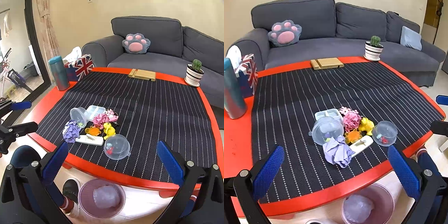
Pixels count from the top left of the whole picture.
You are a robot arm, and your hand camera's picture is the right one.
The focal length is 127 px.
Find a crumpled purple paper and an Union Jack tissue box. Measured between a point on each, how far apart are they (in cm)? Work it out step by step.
Crumpled purple paper: pixel (338, 153), depth ~ 19.5 cm
Union Jack tissue box: pixel (247, 75), depth ~ 29.8 cm
Difference in the image plane ~ 31.7 cm
Depth difference = 29.8 - 19.5 = 10.3 cm
Straight-line distance = sqrt(difference in the image plane**2 + depth difference**2) = sqrt(31.7**2 + 10.3**2) = 33.3 cm
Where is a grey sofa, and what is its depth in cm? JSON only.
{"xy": [335, 33], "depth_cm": 112.3}
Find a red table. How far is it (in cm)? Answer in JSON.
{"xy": [232, 136], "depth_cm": 23.0}
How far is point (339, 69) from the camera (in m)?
0.499
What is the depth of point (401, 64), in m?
0.972
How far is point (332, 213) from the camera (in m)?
0.479
